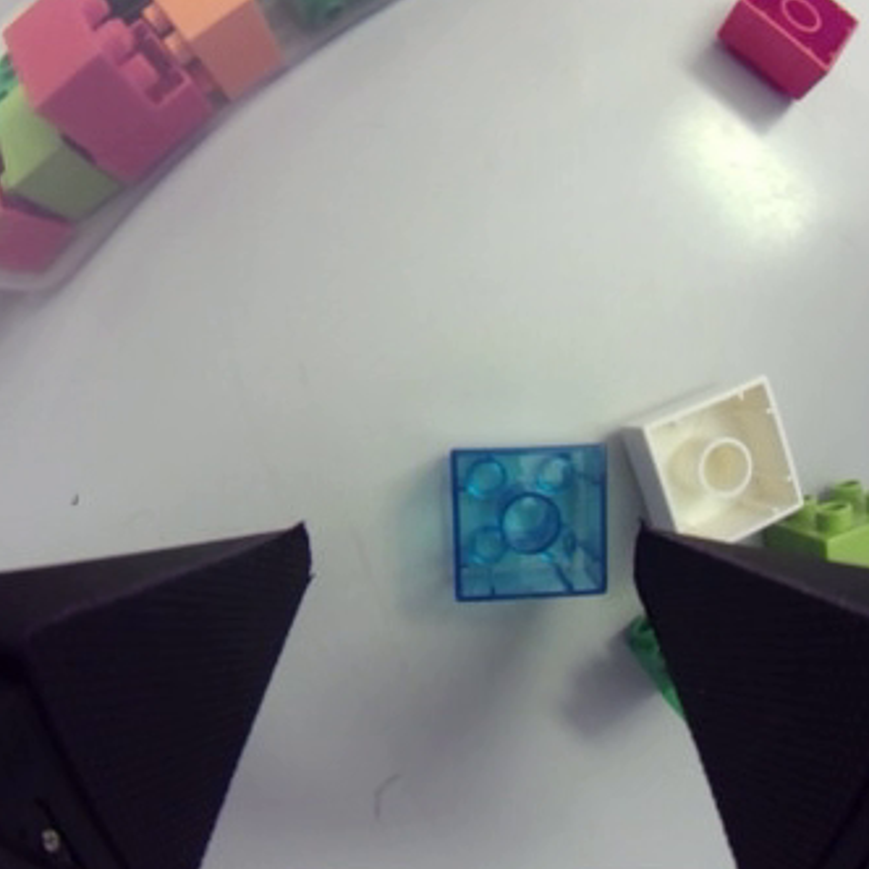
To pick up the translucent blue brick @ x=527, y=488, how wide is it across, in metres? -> ~0.031 metres
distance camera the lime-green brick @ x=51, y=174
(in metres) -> ~0.105 metres
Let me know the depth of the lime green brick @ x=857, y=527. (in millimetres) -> ~110 millimetres
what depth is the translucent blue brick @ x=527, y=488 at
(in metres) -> ~0.121 metres
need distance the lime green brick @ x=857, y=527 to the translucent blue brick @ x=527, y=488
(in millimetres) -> ~76 millimetres
